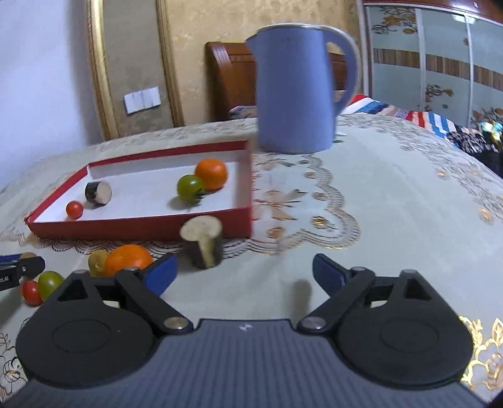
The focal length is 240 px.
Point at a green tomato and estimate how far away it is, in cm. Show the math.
Pixel: (191, 191)
Opposite edges: (182, 199), (199, 177)
Span in the image = sqrt((199 - 182)^2 + (199 - 177)^2) = 28 px
Actual span ≈ 3.3 cm
Depth = focal length * actual span / span in the image = 240 * 3.3 / 28 = 28.3 cm
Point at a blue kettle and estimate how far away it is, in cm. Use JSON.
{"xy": [297, 111], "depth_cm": 37.2}
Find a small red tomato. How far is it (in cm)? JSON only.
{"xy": [74, 207], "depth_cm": 27.2}
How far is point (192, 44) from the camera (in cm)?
106.3
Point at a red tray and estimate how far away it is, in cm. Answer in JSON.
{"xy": [144, 208], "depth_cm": 28.6}
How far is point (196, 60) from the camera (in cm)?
111.8
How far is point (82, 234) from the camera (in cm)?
22.8
